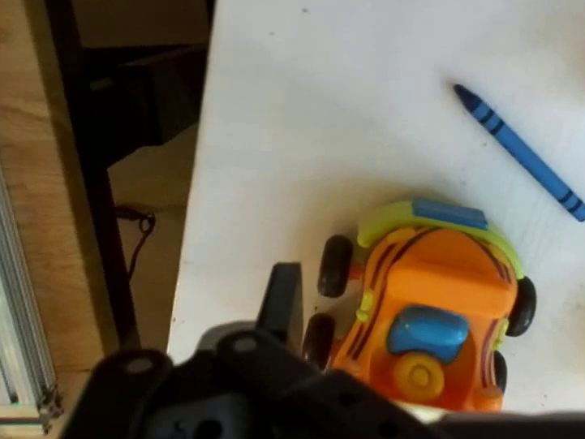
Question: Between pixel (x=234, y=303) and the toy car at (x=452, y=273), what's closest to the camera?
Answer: The toy car at (x=452, y=273), by the look of it.

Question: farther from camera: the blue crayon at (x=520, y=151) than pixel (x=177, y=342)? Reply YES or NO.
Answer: NO

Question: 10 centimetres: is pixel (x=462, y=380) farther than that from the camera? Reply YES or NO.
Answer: YES

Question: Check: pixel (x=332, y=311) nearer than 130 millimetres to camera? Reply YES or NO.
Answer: NO

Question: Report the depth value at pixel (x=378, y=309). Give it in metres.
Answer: 0.244 metres, roughly.

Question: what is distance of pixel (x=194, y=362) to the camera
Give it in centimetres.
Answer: 12.2 centimetres or so.

